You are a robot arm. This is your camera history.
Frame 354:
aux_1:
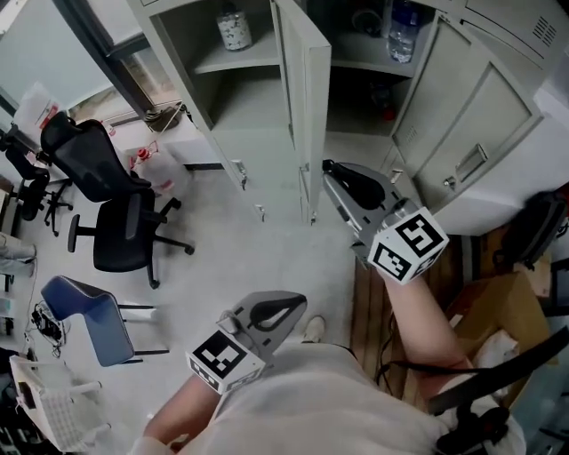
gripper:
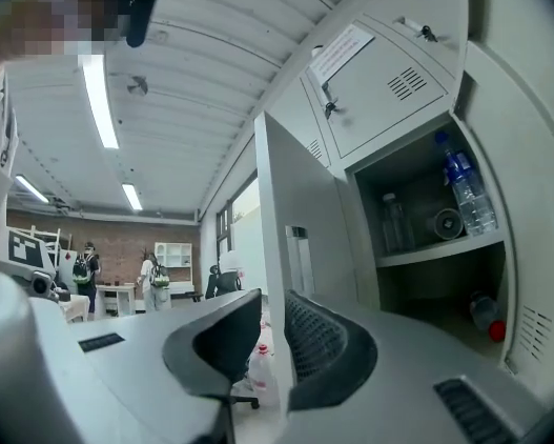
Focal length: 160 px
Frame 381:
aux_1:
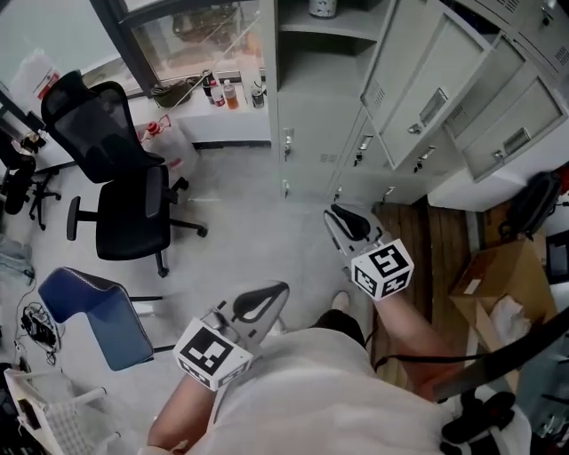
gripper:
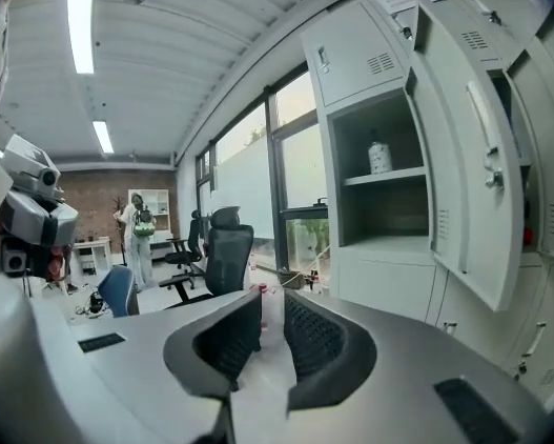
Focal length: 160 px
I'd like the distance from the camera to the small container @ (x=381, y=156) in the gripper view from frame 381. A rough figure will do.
~43 cm
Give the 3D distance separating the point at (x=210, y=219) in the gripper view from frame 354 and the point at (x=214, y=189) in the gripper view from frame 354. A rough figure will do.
~122 cm
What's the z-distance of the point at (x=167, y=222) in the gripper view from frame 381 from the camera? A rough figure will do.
~368 cm
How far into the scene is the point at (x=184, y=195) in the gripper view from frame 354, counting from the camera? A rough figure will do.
~343 cm
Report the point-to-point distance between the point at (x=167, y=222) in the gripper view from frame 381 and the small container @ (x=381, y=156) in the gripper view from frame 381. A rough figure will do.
~457 cm
